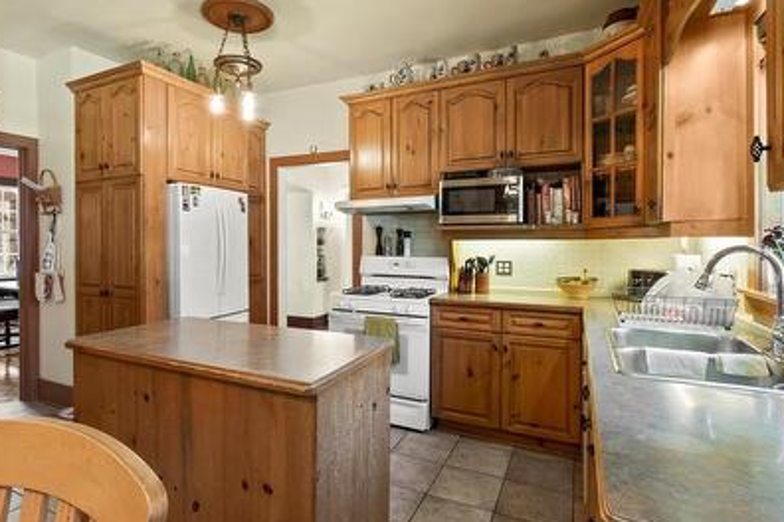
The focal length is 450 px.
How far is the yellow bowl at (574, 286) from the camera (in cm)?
311.7
